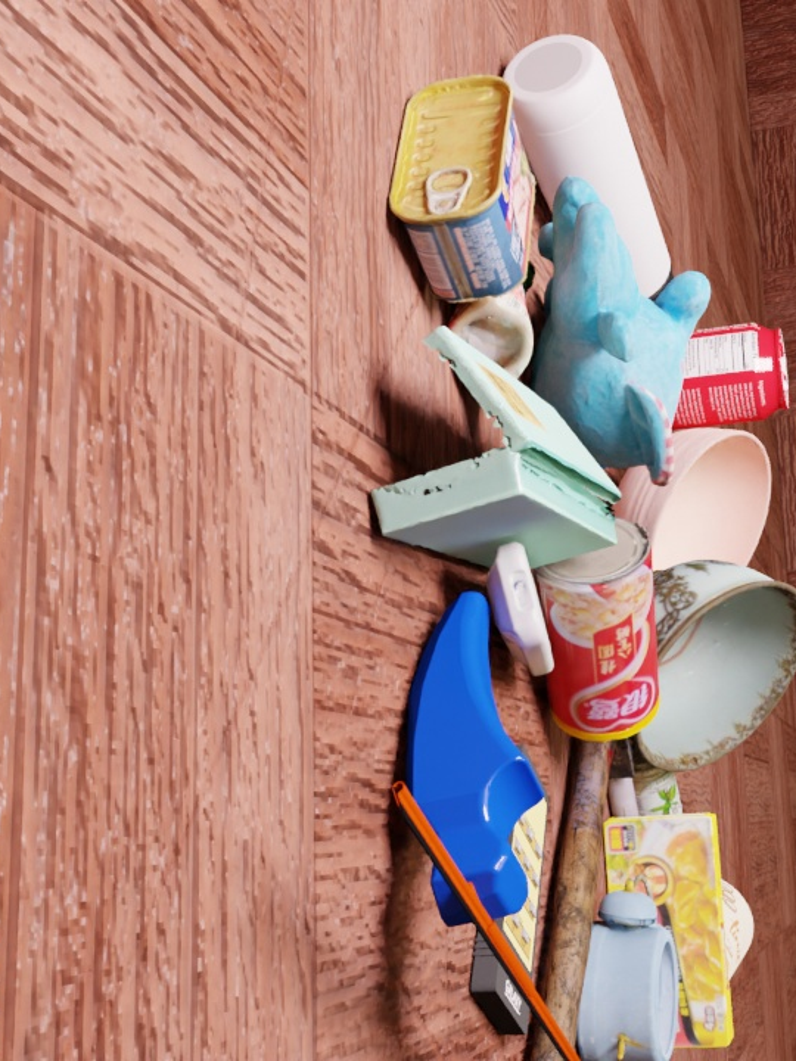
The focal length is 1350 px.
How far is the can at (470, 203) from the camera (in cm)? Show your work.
Opposite edges: (439, 81), (482, 298)
Actual span across the line of sight ≈ 10.7 cm
Span in pixels = √((482 − 439)² + (298 − 81)²) = 221 px
Depth = focal length × actual span / span in pixels = 1350 × 10.7 / 221 = 65.4 cm
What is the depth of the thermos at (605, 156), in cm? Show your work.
Opposite edges: (563, 35), (646, 296)
Actual span across the line of sight ≈ 18.8 cm
Span in pixels = √((646 − 563)² + (296 − 35)²) = 274 px
Depth = focal length × actual span / span in pixels = 1350 × 18.8 / 274 = 92.6 cm
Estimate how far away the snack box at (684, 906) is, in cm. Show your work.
Opposite edges: (659, 816), (678, 1047)
Actual span across the line of sight ≈ 15.7 cm
Span in pixels = √((678 − 659)² + (1047 − 816)²) = 232 px
Depth = focal length × actual span / span in pixels = 1350 × 15.7 / 232 = 91.4 cm
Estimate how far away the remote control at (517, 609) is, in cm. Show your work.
Opposite edges: (503, 544), (538, 677)
Actual span across the line of sight ≈ 6.8 cm
Span in pixels = √((538 − 503)² + (677 − 544)²) = 138 px
Depth = focal length × actual span / span in pixels = 1350 × 6.8 / 138 = 66.5 cm
